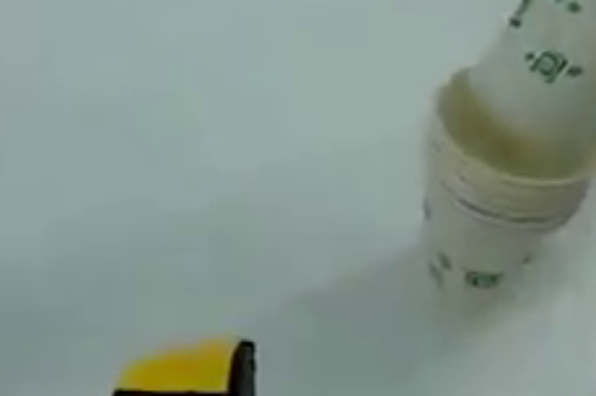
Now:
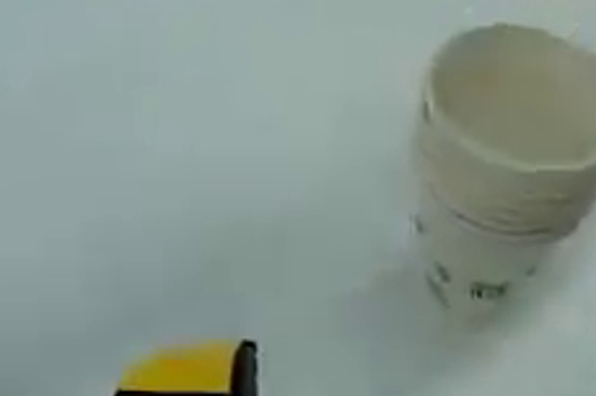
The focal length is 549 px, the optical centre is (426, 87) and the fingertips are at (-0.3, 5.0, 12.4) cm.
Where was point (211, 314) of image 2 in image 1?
[224, 299]
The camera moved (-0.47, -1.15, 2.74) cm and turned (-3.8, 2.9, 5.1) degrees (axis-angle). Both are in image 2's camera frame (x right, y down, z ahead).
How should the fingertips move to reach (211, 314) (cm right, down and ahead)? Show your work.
Match in image 1: (224, 299)
Lens distortion: too large to triangulate
Estimated depth ≈ 22.8 cm
Right of the camera ≈ -10.1 cm
Down from the camera ≈ 10.7 cm
From the fingertips = (right, down, depth) − fingertips = (-10.1, 10.7, 22.8) − (-0.3, 5.0, 12.4) = (-9.8, 5.7, 10.4) cm
Is that point where the fingertips would close? no
